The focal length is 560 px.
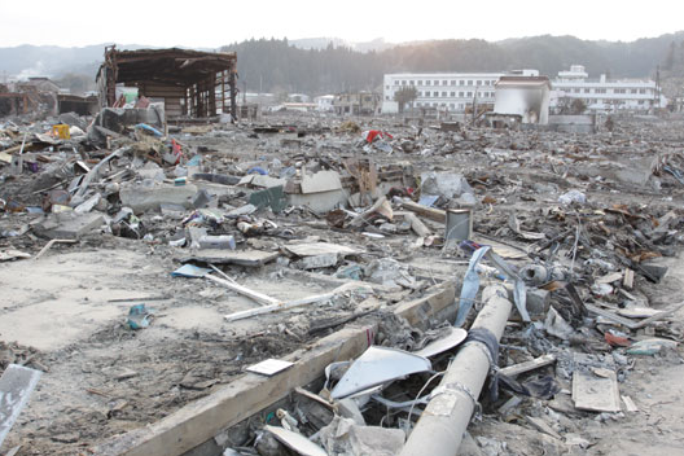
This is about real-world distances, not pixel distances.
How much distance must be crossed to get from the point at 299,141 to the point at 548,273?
14835 millimetres

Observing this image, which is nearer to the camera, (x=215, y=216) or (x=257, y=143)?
(x=215, y=216)

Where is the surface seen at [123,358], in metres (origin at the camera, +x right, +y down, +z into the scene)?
(-1.52, 0.90, 3.89)

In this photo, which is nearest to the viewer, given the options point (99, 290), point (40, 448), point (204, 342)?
point (40, 448)

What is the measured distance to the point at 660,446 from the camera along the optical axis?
3.80 metres

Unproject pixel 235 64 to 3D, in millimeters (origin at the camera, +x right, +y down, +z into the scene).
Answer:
(-4794, -7351, 24928)

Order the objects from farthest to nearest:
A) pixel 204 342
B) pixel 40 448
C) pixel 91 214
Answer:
pixel 91 214 → pixel 204 342 → pixel 40 448

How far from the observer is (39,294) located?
16.6 feet

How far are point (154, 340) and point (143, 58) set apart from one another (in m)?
20.8

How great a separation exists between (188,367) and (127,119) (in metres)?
12.1

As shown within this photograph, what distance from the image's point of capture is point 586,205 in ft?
39.2

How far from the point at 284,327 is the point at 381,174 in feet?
24.1

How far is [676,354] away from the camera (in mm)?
5306

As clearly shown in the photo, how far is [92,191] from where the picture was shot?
29.5 ft

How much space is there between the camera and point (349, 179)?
34.3 feet

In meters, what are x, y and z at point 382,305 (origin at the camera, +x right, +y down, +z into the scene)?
(0.36, 0.69, 4.98)

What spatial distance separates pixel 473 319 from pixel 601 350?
1.25 meters

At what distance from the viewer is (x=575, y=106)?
61548 mm

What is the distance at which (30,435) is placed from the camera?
2.88 metres

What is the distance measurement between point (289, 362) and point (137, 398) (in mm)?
952

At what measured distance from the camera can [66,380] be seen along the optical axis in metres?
3.51

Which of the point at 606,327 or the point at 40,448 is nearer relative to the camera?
the point at 40,448
